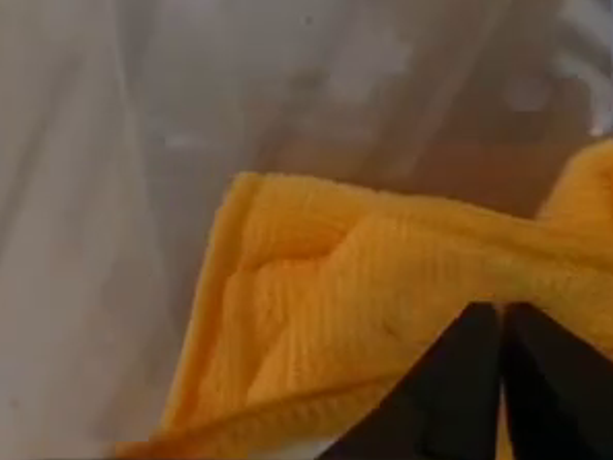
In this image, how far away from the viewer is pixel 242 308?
0.121 metres

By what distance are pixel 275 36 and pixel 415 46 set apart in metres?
0.025

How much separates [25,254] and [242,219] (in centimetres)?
5.3

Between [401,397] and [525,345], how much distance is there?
0.022m

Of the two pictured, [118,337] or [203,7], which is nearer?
[203,7]

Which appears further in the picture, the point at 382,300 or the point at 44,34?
the point at 44,34

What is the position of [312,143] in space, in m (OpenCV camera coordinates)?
(0.002, -0.016, 0.128)

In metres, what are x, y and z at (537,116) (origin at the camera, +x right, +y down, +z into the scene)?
(0.042, -0.021, 0.117)

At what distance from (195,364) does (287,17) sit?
64 mm

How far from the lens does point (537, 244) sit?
99 millimetres

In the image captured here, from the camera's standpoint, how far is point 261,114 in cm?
12.8

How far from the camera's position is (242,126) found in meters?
0.130

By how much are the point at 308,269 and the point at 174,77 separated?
0.144 ft

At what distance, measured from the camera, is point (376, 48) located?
11.9cm

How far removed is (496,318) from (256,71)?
63 mm

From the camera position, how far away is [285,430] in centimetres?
11.1

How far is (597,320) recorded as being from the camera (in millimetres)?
97

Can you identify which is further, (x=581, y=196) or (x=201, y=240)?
(x=201, y=240)

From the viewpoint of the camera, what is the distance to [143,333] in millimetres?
149

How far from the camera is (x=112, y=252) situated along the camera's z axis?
144 millimetres

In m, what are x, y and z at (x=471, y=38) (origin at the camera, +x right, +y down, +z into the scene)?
(0.029, -0.034, 0.115)
